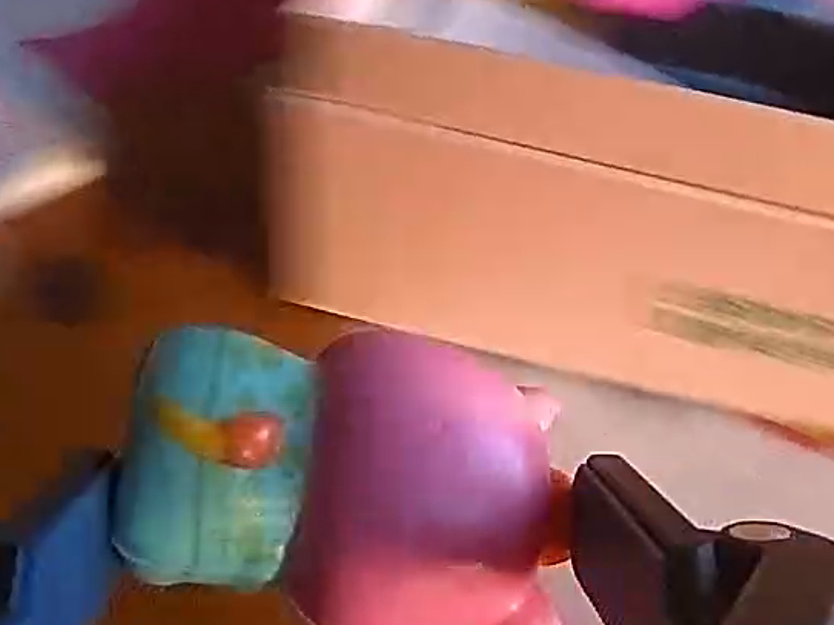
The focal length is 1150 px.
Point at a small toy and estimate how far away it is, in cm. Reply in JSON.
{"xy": [384, 481], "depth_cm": 11.9}
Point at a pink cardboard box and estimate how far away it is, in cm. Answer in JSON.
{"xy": [478, 175], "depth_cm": 20.0}
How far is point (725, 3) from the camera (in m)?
0.23
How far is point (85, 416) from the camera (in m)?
0.21
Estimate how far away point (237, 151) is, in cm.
28.4
